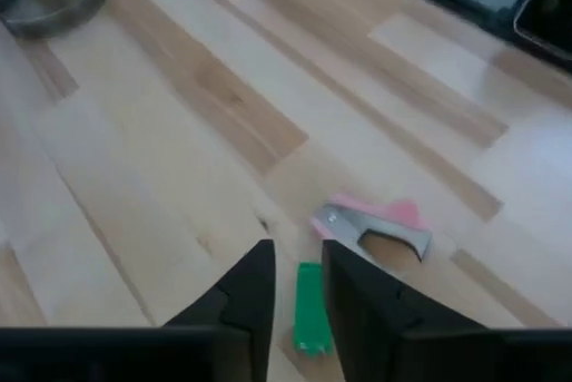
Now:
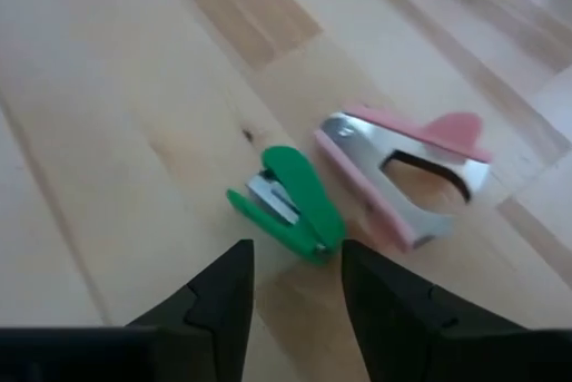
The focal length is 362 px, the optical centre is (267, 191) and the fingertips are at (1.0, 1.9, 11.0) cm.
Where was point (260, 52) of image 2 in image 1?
[265, 160]
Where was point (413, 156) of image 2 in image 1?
[379, 232]
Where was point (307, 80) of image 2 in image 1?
[302, 178]
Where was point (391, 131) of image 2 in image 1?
[363, 215]
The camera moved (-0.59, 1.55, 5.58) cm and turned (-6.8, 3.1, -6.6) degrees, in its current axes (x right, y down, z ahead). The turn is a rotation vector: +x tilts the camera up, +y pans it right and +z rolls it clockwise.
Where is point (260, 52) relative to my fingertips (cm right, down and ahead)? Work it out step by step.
In image 1: (265, 160)
Lens distortion: small
Corrected for the turn = (265, 160) rotated by (6.8, -3.1, 6.6) degrees = (251, 115)
Shift in y = 115 - 52 = 63 px
Pixels from centre = 115 - 191 = -76 px
Depth = (focal length * move down - pixels from centre * move ahead) / shift = (362 * 1.55 - (-76) * 5.58) / 63 = (561.1 - (-424.08)) / 63 = 985.18 / 63 = 15.6 cm
Right of the camera = (x - centre x) * depth / focal length = (260 - 267) * 15.6 / 362 = -0.3 cm
Down from the camera = (y - centre y) * depth / focal length = (52 - 191) * 15.6 / 362 = -6.0 cm
Offset = (right, down, depth) - fingertips = (-0.3, -6.0, 15.6) - (1.0, 1.9, 11.0) = (-1.3, -7.9, 4.6) cm
Between the fingers? no
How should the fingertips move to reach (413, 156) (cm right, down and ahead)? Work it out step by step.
In image 1: (379, 232)
Lens distortion: small
Corrected for the turn = (379, 232) rotated by (6.8, -3.1, 6.6) degrees = (354, 200)
Shift in x = 354 - 413 = -59 px
Pixels from centre = 354 - 267 = 87 px
Depth = (focal length * move right - pixels from centre * move ahead) / shift = (362 * (-0.59) - 87 * 5.58) / (-59) = (-213.58 - 485.46) / (-59) = -699.04 / (-59) = 11.8 cm
Right of the camera = (x - centre x) * depth / focal length = (413 - 267) * 11.8 / 362 = 4.8 cm
Down from the camera = (y - centre y) * depth / focal length = (156 - 191) * 11.8 / 362 = -1.1 cm
Offset = (right, down, depth) - fingertips = (4.8, -1.1, 11.8) - (1.0, 1.9, 11.0) = (3.8, -3.0, 0.8) cm
Between the fingers? no
